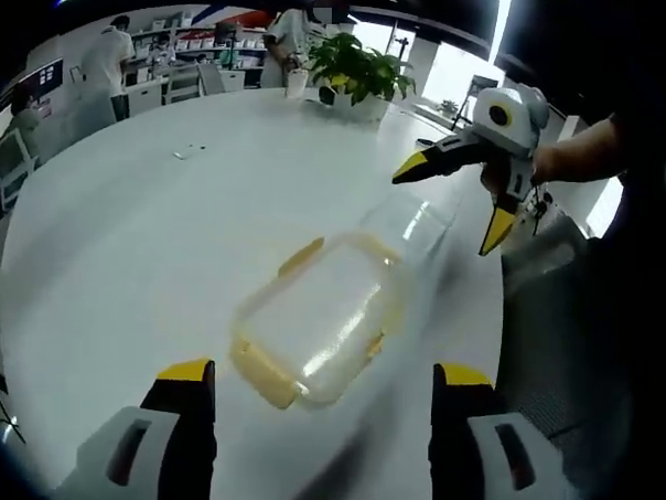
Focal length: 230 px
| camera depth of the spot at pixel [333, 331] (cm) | 19.6 |
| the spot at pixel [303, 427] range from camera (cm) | 13.4 |
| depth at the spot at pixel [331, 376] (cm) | 16.7 |
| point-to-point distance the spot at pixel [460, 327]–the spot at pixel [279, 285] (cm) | 20.7 |
